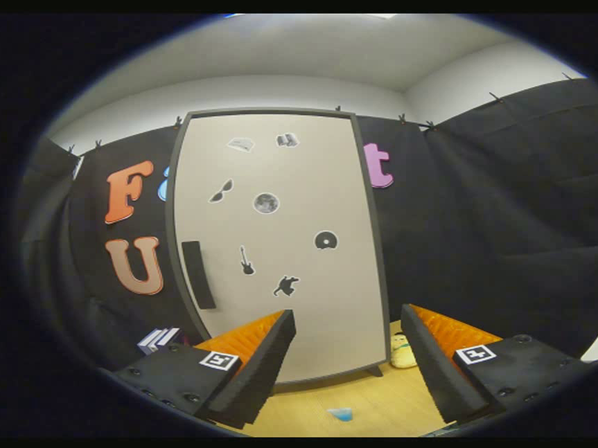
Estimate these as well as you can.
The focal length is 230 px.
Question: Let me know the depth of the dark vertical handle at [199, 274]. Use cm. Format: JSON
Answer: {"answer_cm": 32.0}

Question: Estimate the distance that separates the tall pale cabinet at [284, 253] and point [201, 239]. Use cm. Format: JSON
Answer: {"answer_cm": 14.2}

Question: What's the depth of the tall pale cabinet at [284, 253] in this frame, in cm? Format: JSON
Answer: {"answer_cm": 38.1}

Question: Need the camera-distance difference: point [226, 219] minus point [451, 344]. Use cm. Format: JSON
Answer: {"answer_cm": 28.5}

